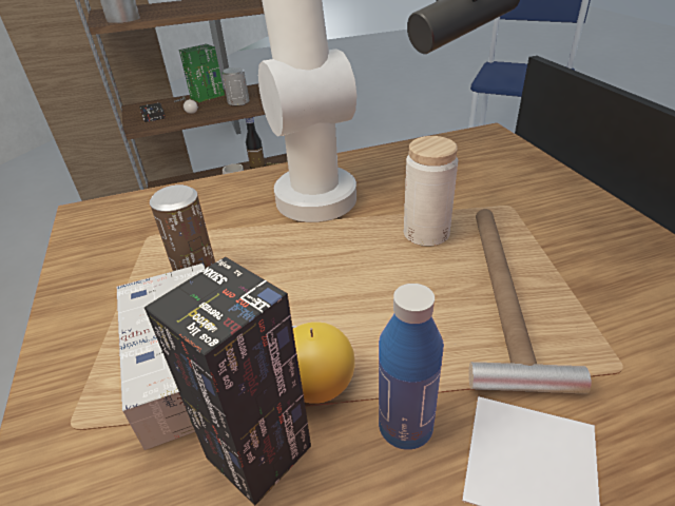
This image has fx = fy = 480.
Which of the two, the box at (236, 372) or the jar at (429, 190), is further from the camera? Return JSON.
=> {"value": "jar"}
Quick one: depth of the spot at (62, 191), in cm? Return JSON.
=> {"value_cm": 252.1}
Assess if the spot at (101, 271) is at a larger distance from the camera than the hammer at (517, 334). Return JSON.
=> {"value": true}
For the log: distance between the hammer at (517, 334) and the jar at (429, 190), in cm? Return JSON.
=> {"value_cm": 21.1}
